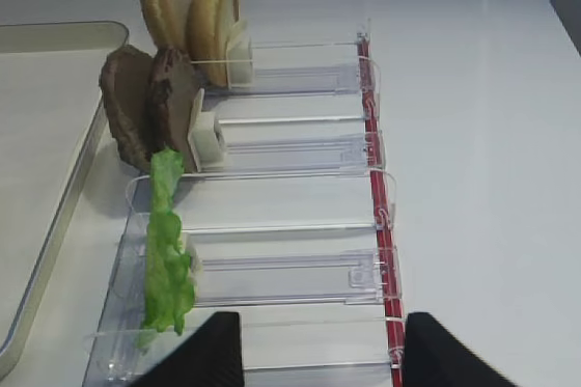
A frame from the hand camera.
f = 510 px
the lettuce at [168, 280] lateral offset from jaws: Left: 7.6 cm.
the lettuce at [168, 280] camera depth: 24.8 cm.
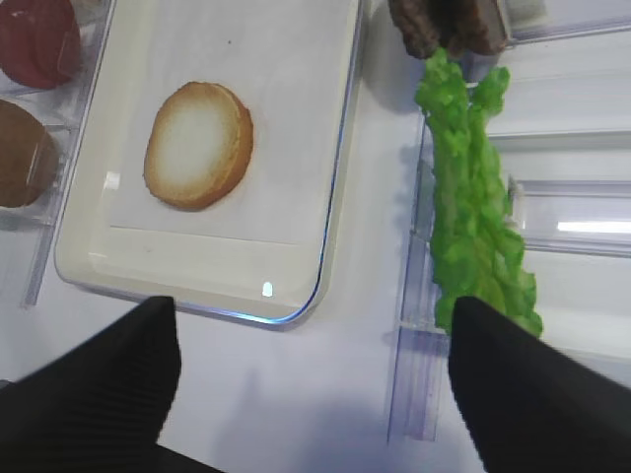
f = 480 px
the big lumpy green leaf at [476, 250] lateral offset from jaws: Right: 5.2 cm.
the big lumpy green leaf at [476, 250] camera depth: 15.5 cm.
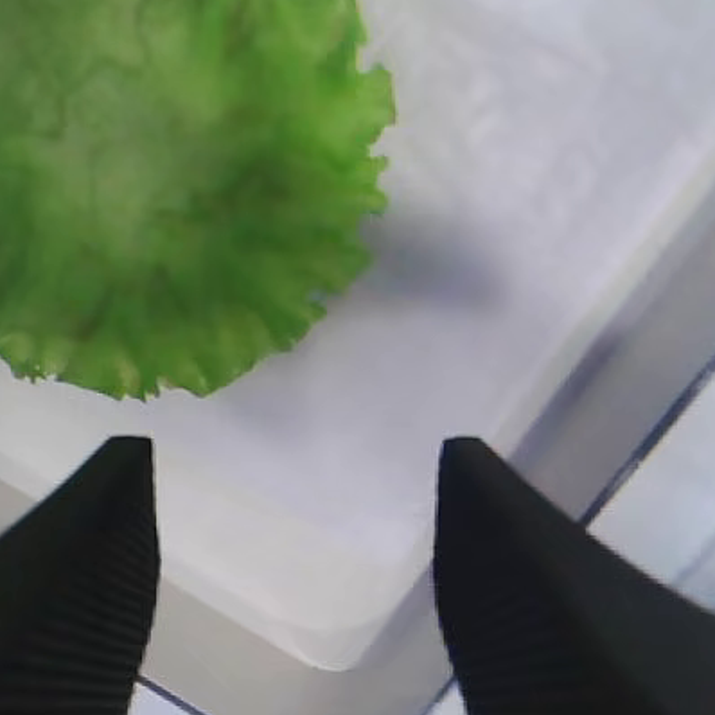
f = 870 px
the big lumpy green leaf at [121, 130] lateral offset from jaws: Left: 3.7 cm.
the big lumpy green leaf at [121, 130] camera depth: 18.2 cm.
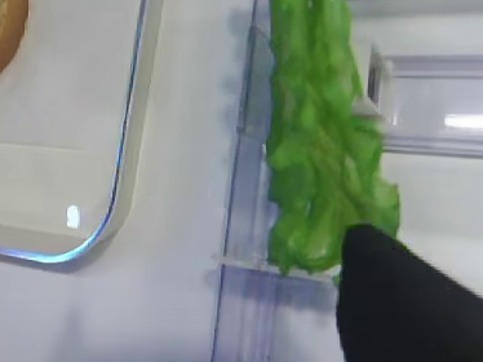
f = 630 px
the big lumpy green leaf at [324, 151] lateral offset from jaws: Right: 3.5 cm.
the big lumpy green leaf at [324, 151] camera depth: 14.1 cm.
